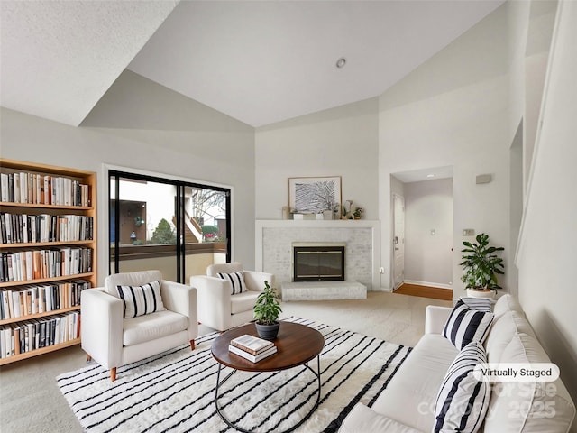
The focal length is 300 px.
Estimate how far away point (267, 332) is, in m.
2.301
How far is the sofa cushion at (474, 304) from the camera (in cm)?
230.4
